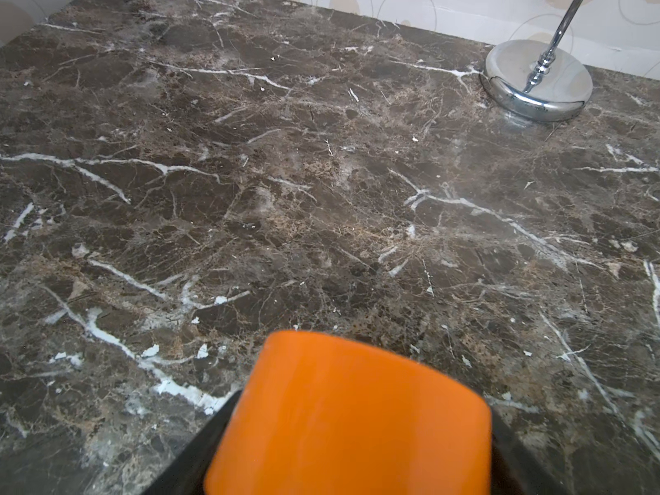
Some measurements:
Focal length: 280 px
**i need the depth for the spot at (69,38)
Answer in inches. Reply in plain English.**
The z-distance from the camera to the spot at (69,38) is 17 in.

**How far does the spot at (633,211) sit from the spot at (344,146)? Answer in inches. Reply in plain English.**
Going straight from the spot at (344,146) to the spot at (633,211) covers 13 in.

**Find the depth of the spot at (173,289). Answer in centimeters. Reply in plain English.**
In this image, the depth of the spot at (173,289) is roughly 25 cm.

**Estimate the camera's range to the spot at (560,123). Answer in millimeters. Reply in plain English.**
Measured from the camera, the spot at (560,123) is 334 mm away.

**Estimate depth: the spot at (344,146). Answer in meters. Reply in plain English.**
The spot at (344,146) is at a depth of 0.32 m.

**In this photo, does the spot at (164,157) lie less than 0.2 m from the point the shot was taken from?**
no

